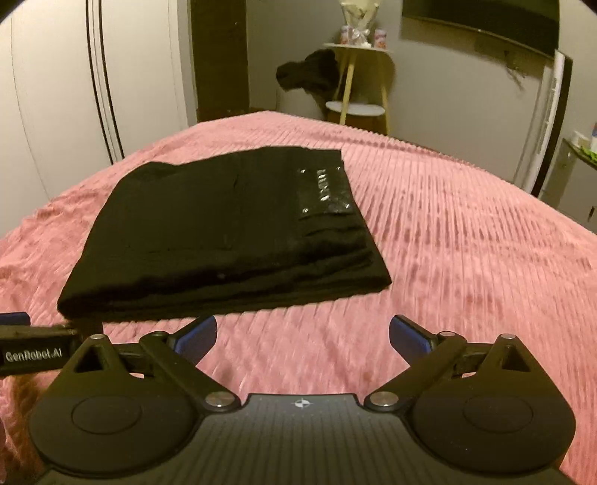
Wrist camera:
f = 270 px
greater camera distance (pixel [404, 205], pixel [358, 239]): pixel [404, 205]
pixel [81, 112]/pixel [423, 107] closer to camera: pixel [81, 112]
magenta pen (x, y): magenta pen not found
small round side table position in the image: [357, 109]
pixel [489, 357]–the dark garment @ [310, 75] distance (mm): 2063
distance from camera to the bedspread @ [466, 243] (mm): 296
